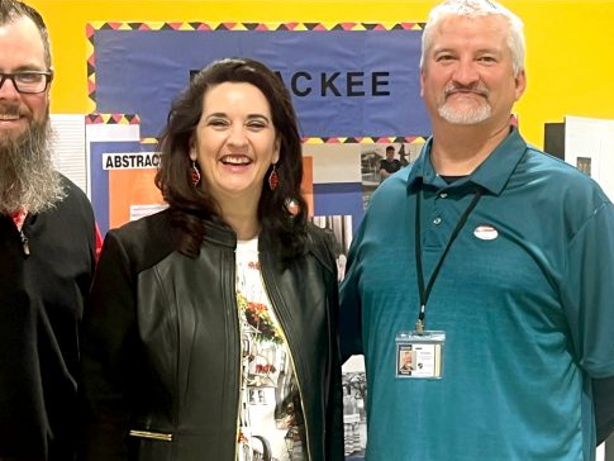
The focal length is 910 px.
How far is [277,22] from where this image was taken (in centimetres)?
299

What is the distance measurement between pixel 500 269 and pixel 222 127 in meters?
0.60

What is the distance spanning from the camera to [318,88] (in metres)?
2.91

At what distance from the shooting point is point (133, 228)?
68.0 inches

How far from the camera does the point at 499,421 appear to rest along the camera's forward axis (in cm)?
173

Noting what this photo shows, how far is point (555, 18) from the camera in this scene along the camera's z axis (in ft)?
9.79

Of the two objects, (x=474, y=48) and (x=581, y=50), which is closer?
(x=474, y=48)

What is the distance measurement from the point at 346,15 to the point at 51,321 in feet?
5.33

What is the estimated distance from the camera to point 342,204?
2.90m

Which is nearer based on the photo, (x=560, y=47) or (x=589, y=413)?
(x=589, y=413)

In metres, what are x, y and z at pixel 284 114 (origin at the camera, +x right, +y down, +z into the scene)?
(-0.05, -0.23, 1.82)

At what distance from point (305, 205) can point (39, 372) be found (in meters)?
0.63

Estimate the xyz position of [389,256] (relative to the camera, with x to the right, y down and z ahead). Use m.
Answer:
(0.17, 0.05, 1.87)

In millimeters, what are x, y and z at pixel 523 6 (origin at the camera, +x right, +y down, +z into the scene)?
(706, -729, 2977)

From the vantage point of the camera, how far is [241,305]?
5.64ft

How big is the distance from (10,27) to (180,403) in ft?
2.58

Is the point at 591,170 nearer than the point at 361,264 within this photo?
No

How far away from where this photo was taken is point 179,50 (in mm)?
2933

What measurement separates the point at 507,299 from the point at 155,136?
1518 millimetres

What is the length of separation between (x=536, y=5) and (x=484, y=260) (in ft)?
4.93

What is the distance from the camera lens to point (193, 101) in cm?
179
